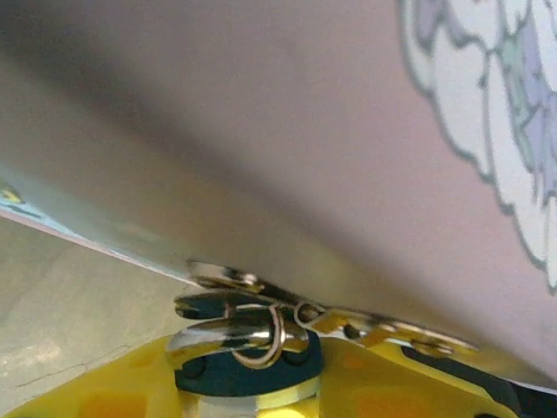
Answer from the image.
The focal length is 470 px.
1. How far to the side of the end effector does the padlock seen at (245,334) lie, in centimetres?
0.1 cm left.
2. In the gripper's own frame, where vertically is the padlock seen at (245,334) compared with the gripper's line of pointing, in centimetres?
2.0 cm up.
